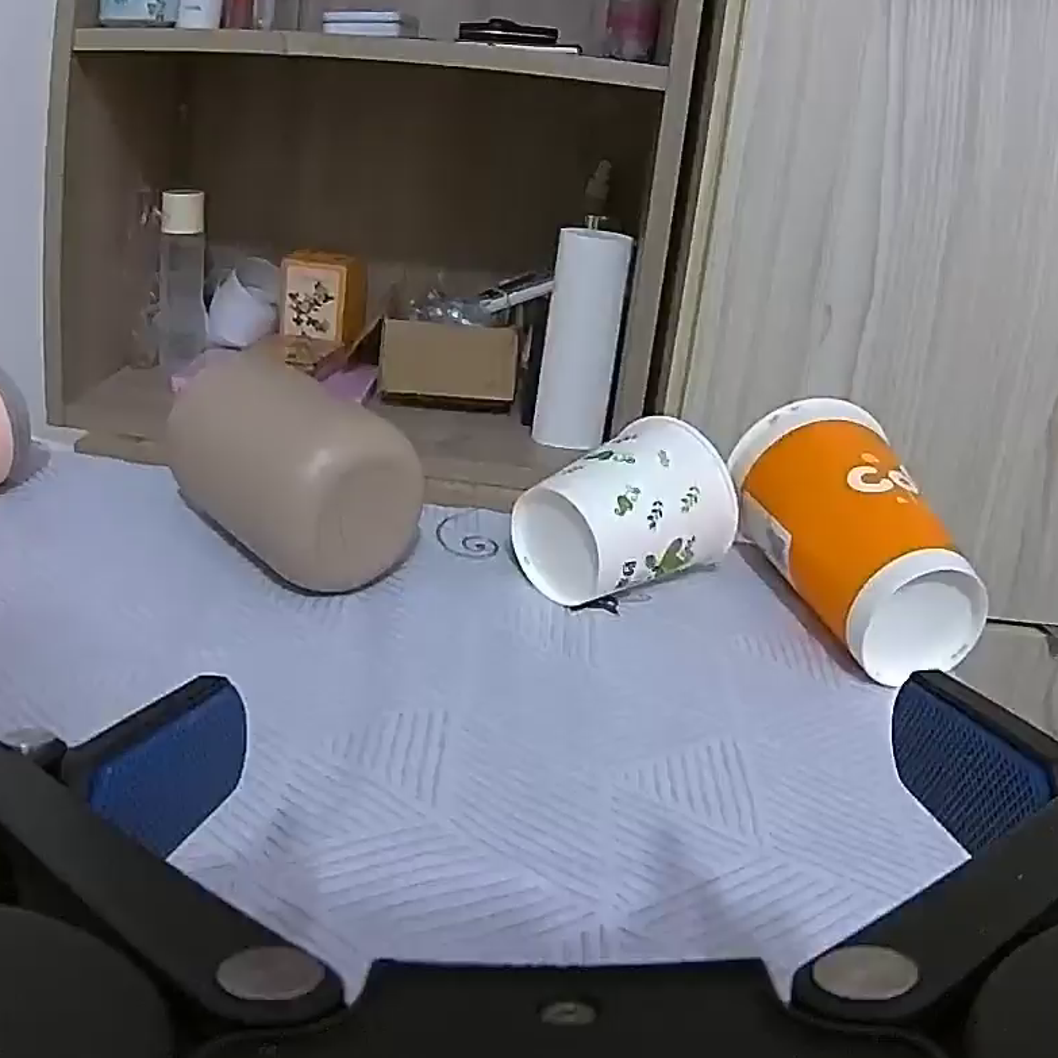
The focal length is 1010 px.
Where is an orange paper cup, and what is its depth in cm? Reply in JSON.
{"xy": [835, 510], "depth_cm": 42.4}
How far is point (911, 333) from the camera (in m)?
0.674
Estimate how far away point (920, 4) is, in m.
0.594
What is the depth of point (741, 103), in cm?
62.5
